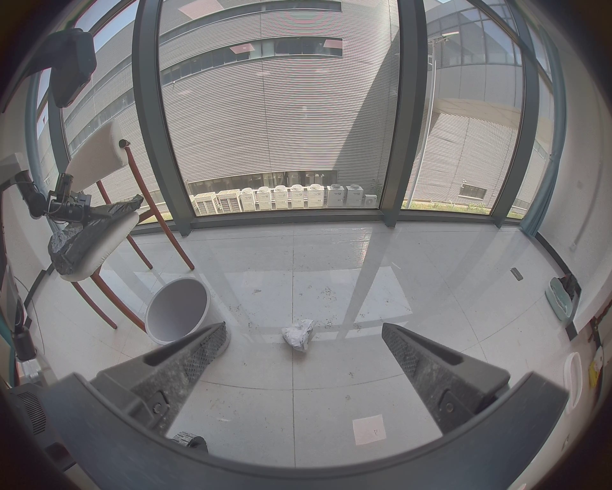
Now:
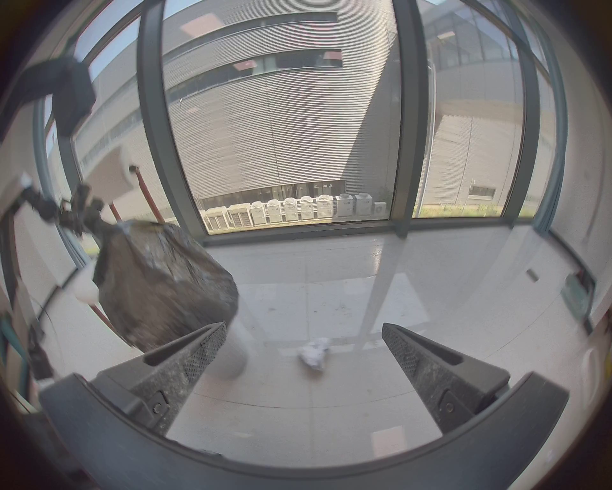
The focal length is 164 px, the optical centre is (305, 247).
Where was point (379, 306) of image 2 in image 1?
[365, 292]
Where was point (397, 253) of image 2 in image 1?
[385, 242]
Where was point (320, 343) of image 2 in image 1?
[304, 325]
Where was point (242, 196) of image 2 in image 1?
[232, 182]
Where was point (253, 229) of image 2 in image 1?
[242, 213]
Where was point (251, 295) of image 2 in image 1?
[238, 280]
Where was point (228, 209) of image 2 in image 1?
[217, 194]
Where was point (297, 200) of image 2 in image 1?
[288, 188]
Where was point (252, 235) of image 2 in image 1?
[240, 218]
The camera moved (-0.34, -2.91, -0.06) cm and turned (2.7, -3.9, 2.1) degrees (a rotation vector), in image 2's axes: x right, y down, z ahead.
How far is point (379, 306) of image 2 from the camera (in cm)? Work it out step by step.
Match in image 1: (365, 292)
Lens distortion: too large to triangulate
Depth ≈ 66.2 cm
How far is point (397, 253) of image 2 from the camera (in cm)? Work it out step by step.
Match in image 1: (385, 242)
Lens distortion: too large to triangulate
Depth ≈ 91.0 cm
